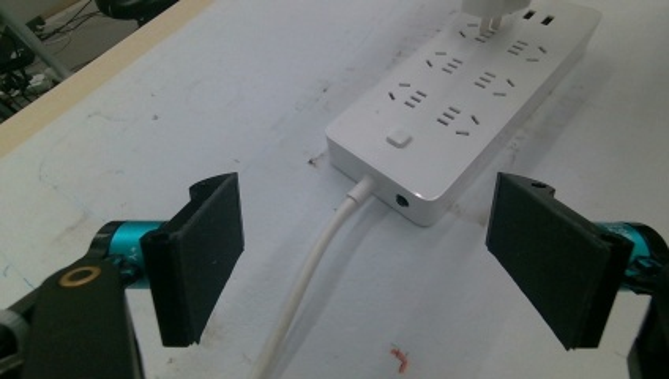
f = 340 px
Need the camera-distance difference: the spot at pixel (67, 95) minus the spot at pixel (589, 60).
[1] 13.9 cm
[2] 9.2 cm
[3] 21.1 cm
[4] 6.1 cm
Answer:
2
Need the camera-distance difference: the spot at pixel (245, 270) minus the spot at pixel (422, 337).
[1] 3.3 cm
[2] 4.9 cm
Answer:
1
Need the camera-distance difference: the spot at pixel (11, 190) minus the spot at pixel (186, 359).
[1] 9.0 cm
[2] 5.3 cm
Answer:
1
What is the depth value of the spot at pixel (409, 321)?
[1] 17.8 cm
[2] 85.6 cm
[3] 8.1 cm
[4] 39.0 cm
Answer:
1
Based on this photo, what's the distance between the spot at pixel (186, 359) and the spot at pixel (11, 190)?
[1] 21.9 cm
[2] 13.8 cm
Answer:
1
